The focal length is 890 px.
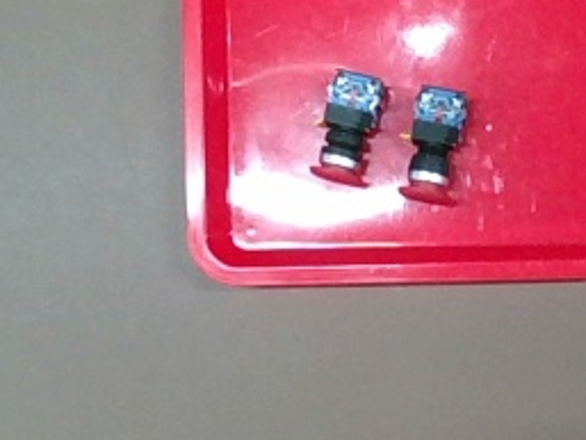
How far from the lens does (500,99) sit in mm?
627

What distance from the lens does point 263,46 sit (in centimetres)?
66.3

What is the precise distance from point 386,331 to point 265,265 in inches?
3.86

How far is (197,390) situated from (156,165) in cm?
16.7

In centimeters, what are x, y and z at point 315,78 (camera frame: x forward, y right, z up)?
(65.4, 1.9, 10.2)

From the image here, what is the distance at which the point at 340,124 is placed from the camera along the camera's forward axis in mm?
620

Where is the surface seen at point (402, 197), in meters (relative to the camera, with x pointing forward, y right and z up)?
(0.639, 0.080, 0.016)

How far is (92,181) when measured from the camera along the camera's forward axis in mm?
684

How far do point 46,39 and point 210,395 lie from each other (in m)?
0.287

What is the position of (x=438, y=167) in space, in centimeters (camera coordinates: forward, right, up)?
(60.5, 10.1, 3.6)

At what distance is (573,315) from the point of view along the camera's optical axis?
0.610 meters

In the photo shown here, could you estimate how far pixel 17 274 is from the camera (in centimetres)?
69.2

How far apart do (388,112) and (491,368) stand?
0.653ft

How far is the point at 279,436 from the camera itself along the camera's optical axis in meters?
0.648

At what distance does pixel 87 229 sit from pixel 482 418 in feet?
1.045

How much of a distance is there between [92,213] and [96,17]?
14.4cm

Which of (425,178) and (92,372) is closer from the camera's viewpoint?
(425,178)

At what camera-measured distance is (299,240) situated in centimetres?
65.3

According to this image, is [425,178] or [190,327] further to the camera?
[190,327]

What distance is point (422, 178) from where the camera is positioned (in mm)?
603
